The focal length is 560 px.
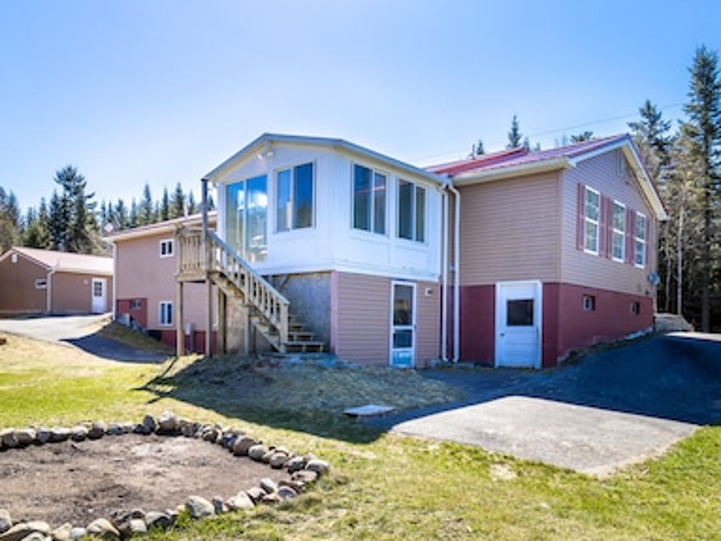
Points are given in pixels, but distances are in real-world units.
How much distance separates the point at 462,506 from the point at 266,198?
1025 centimetres

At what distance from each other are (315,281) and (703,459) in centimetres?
799

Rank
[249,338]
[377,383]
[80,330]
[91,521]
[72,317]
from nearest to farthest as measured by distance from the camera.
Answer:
[91,521] → [377,383] → [249,338] → [80,330] → [72,317]

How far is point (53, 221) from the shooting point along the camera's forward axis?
54426mm

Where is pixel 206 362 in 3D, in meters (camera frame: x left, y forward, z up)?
(3.14, 11.32, -1.87)

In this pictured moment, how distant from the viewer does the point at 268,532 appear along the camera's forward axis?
3.76 m

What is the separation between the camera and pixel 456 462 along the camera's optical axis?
5.72 m

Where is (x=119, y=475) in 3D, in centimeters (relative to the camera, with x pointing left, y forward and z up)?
(209, 483, -178)

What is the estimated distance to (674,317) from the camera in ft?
74.6

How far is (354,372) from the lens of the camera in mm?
10422

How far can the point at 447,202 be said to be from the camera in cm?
1509

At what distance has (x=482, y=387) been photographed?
35.3ft

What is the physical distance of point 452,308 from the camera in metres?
15.1

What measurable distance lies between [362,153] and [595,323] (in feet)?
27.1

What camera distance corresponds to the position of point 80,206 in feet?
179

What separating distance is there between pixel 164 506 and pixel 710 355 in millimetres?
11485

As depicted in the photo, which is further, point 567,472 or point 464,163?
point 464,163

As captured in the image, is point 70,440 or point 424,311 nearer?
point 70,440

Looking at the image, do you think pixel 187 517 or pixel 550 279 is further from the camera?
pixel 550 279

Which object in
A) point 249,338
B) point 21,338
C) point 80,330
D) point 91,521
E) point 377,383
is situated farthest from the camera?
point 80,330

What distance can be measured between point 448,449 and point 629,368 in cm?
606

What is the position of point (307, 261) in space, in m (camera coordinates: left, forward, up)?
(1.17, 12.36, 0.20)

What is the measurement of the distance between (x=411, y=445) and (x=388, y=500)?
1929 mm
